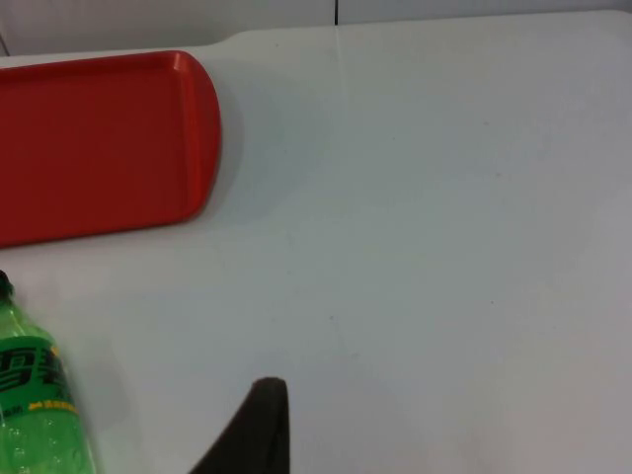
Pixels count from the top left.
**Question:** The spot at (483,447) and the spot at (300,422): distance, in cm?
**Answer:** It's about 12.1 cm.

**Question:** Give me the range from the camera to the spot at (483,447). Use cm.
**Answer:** The depth is 39.7 cm.

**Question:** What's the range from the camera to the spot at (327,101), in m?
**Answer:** That's 0.638 m.

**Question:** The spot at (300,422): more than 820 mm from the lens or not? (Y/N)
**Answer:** N

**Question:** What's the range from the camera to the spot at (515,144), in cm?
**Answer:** Roughly 58.8 cm from the viewpoint.

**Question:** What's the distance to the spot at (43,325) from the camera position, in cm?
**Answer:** Estimated at 46.5 cm.

